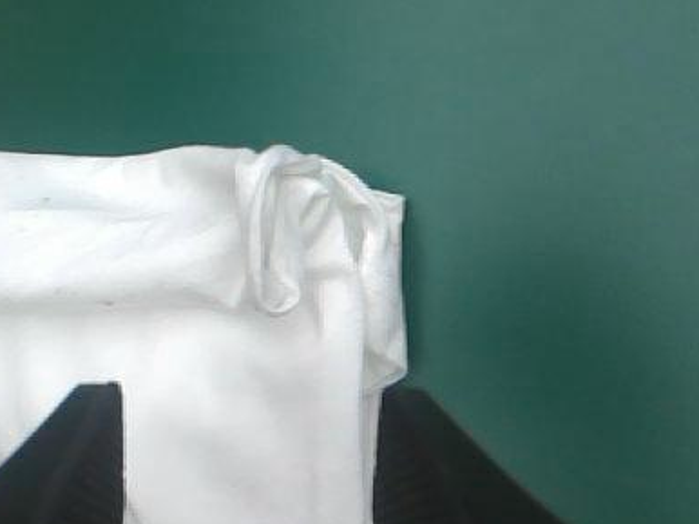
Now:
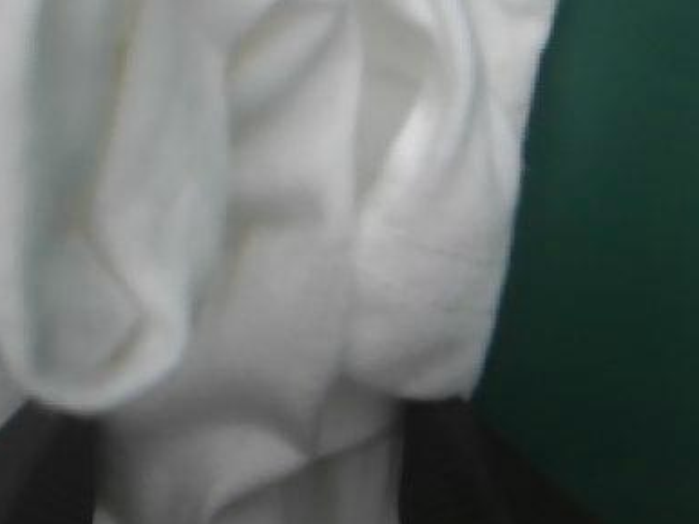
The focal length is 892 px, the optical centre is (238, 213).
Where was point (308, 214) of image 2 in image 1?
[324, 294]
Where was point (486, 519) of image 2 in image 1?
on the gripper
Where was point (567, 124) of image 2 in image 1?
[414, 251]
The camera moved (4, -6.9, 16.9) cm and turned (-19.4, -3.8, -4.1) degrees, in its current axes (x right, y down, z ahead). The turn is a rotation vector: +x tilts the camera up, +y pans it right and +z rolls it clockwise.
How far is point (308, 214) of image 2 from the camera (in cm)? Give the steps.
Same point in image 1: (324, 294)
Lens distortion: small
Without the rotation = (324, 294) rotated by (19.4, 3.8, 4.1) degrees = (393, -5)
Disparity in y = -5 - 214 = -219 px
Pixels from centre = -5 - 213 = -218 px
Depth = (focal length * move down - pixels from centre * move ahead) / disparity = (892 * (-6.9) - (-218) * 16.9) / (-219) = (-6154.8 - (-3684.2)) / (-219) = -2470.6 / (-219) = 11.3 cm
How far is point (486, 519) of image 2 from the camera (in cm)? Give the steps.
Same point in image 1: it moves with the camera, so can't triangulate
Estimated depth: about 8.8 cm
